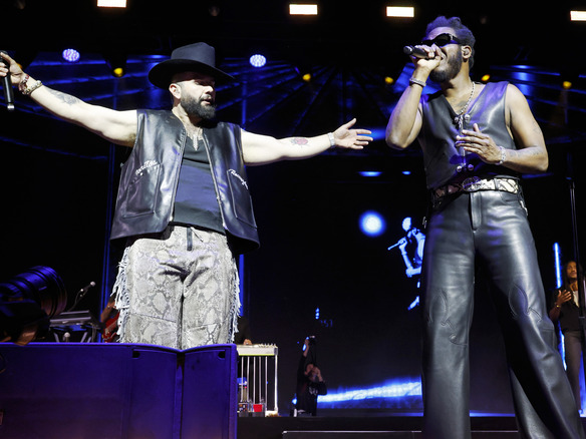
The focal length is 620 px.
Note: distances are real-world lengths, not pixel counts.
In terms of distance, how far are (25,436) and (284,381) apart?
9.13 metres

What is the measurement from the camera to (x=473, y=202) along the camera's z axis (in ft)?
8.82

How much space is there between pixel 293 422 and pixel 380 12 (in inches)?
162

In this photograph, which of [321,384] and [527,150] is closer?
[527,150]

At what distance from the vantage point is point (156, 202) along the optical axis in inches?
119

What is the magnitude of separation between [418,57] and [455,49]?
0.21 metres

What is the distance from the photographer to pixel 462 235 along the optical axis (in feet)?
8.81

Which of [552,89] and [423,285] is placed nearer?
[423,285]

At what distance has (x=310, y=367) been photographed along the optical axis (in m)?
9.99

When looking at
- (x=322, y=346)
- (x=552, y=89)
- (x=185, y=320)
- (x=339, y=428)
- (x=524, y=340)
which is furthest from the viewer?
(x=322, y=346)

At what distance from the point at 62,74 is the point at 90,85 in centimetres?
52

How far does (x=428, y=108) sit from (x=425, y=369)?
1238 mm

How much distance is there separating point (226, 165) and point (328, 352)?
8.70 m

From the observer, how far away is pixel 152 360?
2.57 metres

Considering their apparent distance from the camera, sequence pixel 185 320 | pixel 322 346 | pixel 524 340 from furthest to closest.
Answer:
pixel 322 346
pixel 185 320
pixel 524 340

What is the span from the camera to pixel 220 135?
11.0ft

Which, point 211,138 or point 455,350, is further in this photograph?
point 211,138

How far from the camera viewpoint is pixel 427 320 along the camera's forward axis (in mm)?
2642

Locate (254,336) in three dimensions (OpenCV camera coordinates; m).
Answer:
(-0.72, 2.18, 11.54)

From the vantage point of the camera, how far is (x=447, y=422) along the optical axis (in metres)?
2.47

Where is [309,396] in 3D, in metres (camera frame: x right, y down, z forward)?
(0.26, 2.75, 9.58)

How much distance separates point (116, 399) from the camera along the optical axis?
2.53m

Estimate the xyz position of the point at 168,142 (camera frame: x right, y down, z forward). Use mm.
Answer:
(-639, -394, 3206)
